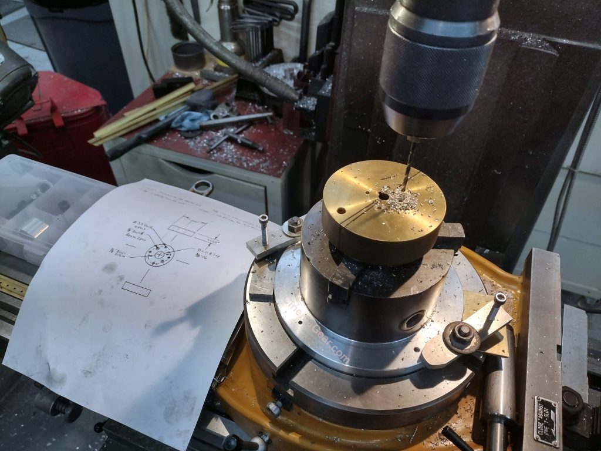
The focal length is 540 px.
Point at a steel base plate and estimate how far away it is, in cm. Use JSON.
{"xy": [334, 382], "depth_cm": 46.1}
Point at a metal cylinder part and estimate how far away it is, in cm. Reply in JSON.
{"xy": [367, 289], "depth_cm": 42.7}
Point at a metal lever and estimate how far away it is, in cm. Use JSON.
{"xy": [466, 333], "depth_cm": 45.1}
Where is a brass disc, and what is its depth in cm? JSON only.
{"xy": [381, 213], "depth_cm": 42.4}
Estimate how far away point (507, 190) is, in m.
0.669
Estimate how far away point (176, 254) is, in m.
0.625
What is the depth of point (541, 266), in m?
0.553
